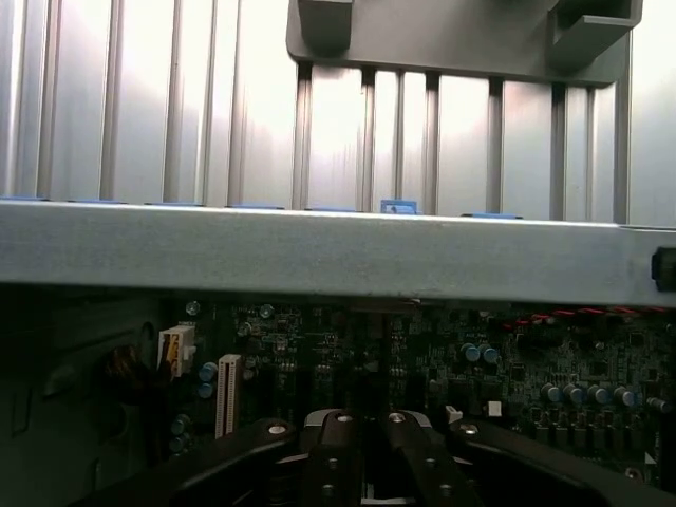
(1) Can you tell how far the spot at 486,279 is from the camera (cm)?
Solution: Roughly 8.4 centimeters.
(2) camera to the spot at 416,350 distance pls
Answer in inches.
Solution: Estimated at 9.2 inches.
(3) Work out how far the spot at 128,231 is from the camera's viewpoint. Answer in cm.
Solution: I'd say 8.4 centimeters.
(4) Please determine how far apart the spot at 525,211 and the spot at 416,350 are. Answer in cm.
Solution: That's roughly 10.9 centimeters.
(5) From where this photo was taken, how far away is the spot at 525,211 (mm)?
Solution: 253 millimeters, roughly.
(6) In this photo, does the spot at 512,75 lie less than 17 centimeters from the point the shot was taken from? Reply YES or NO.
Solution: NO
